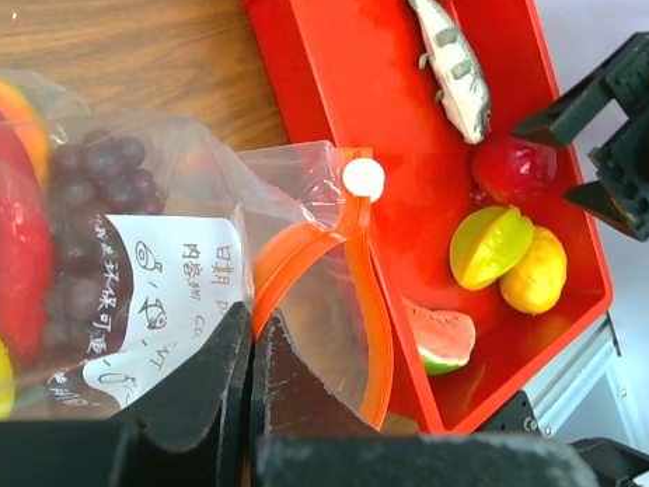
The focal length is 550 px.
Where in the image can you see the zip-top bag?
[139,275]

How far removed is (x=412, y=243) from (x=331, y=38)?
7.75 inches

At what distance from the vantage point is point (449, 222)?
0.543m

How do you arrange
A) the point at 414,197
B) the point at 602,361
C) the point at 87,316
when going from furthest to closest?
the point at 602,361
the point at 414,197
the point at 87,316

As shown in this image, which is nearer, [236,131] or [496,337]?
[236,131]

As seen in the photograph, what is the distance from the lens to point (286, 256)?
0.449 ft

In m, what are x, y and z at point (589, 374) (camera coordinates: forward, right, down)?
(0.669, 0.312, 0.154)

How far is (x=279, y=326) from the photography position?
122 mm

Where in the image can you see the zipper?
(314,247)

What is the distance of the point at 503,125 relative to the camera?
576 millimetres

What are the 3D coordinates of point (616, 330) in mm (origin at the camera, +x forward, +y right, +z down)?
(698, 359, 107)

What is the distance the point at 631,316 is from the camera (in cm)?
67.6

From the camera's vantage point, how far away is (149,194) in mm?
345

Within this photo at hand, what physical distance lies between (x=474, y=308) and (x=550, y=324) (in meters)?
0.070

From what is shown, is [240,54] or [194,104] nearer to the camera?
[194,104]

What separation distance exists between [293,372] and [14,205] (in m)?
0.269

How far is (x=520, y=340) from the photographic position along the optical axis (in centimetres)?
52.2

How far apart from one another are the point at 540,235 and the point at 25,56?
0.474 meters

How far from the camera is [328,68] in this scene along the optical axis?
465mm
